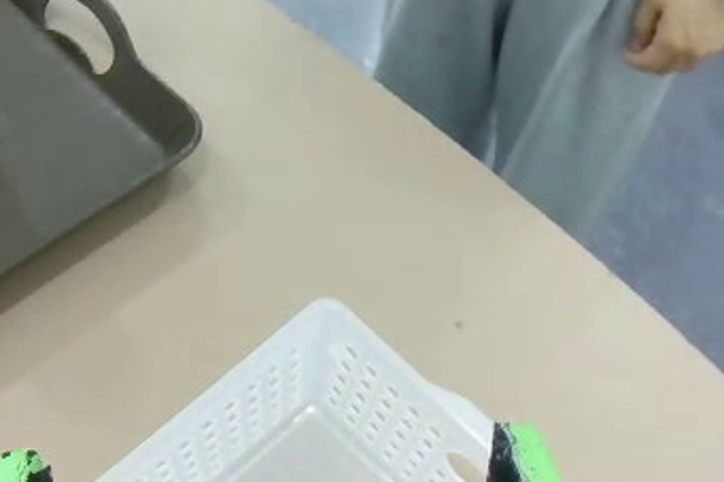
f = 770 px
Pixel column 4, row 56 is 0.0 cm above the work surface.
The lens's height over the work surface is 34.6 cm.
